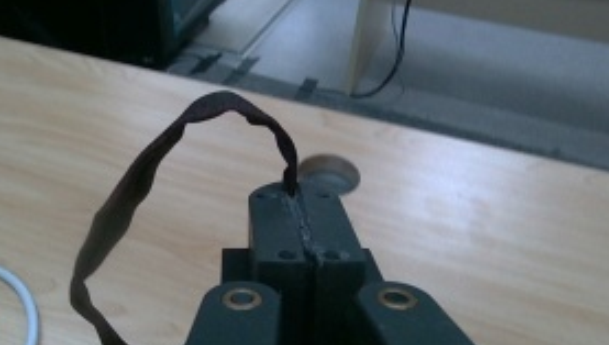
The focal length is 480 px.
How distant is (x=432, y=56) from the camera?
1956mm

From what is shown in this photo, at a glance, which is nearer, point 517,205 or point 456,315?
point 456,315

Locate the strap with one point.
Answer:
[119, 201]

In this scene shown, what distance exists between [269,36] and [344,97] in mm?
514

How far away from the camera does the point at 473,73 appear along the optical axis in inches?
73.57

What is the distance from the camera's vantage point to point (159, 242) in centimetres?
31.0

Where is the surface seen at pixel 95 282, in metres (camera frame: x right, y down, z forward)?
(-0.130, 0.068, 0.281)

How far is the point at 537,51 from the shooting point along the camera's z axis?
2033mm

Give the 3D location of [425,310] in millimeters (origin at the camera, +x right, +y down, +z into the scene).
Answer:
(17, 20, 71)

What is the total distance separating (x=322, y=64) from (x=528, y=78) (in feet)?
2.486

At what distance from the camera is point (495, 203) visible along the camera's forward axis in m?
0.367

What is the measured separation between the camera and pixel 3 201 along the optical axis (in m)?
0.323

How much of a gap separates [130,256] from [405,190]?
0.672 ft

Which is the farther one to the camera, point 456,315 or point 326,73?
point 326,73

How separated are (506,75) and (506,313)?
5.740ft

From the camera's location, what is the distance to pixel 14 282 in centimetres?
27.1

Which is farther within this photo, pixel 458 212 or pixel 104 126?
pixel 104 126

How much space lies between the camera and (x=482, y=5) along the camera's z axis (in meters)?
1.406
